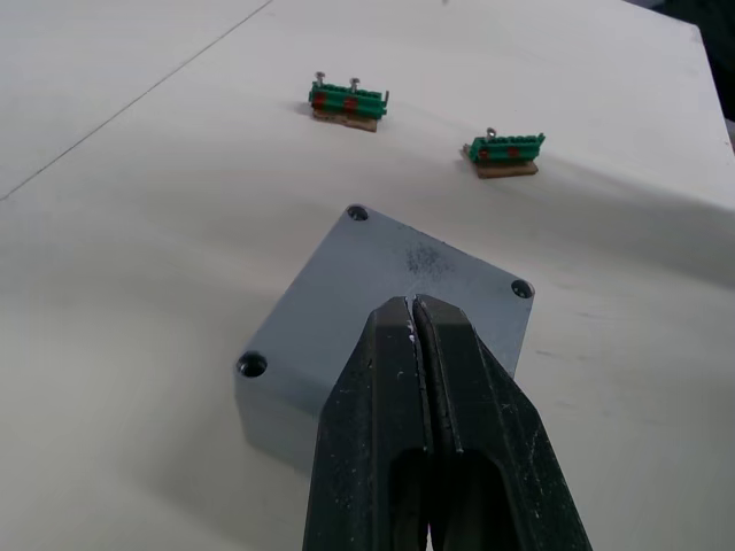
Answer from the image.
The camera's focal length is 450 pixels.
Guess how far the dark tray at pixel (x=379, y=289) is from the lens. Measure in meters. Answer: not in frame
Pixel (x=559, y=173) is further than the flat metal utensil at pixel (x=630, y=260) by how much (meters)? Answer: not in frame
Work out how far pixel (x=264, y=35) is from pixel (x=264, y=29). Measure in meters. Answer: 0.010
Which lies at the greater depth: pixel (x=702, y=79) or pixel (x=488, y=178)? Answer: pixel (x=702, y=79)
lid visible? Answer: yes
